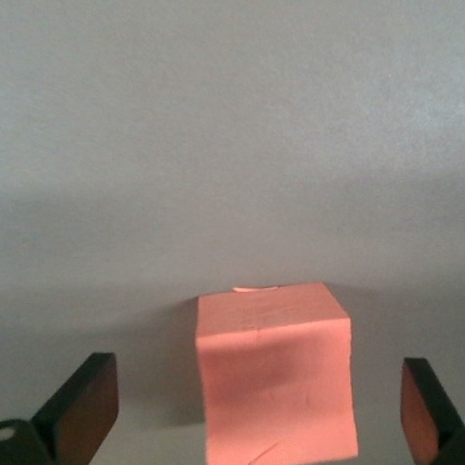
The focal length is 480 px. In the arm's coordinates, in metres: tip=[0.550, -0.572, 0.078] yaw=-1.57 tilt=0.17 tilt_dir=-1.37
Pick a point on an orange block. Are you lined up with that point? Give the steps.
Orange block: at (277, 377)
Going straight down, the gripper lands at: (255, 364)
Gap right in the image ≈ 0.009 m
Gap up in the image ≈ -0.006 m
Image right, in the arm's axes = (cos(yaw), sin(yaw)) = (cos(-1.57), sin(-1.57)) = (0.001, -1.000)
Image up, in the arm's axes = (-sin(yaw), cos(yaw)) = (1.000, 0.001)
Move = gap right * image right + gap up * image up = 0.009 * (0.001, -1.000) + (-0.006) * (1.000, 0.001) = (-0.006, -0.009) m
Target = tip + move = (0.550, -0.572) + (-0.006, -0.009) = (0.544, -0.581) m
Distance to move = sqrt((-0.006)^2 + (-0.009)^2) = 0.011 m
Lined up (within 0.02 m)? 0.011 < 0.02, so yes
